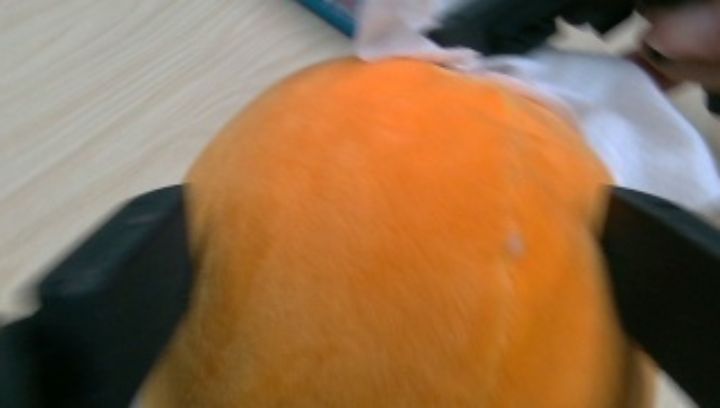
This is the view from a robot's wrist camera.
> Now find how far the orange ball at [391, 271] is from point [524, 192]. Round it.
3 centimeters
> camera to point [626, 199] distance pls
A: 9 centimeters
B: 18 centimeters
A
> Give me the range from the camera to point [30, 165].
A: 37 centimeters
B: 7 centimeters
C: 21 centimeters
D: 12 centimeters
C
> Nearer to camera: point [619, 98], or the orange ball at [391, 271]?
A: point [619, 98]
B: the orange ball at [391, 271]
B
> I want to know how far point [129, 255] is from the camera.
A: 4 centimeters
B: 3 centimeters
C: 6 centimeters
C
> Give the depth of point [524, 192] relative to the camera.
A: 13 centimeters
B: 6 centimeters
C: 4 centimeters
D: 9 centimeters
D
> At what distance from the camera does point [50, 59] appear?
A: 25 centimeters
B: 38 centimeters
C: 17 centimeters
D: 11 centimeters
A
